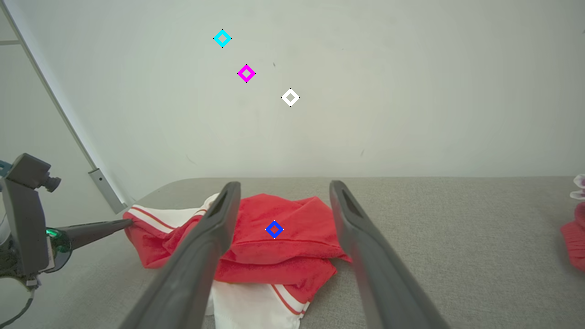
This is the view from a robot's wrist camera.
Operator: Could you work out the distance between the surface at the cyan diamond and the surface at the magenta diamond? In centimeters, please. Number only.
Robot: 9.4
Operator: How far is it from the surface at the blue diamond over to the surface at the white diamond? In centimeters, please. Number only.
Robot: 39.3
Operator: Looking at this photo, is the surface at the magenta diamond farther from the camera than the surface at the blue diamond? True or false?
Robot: true
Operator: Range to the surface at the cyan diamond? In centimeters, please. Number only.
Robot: 52.3
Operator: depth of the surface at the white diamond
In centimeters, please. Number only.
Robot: 52.8
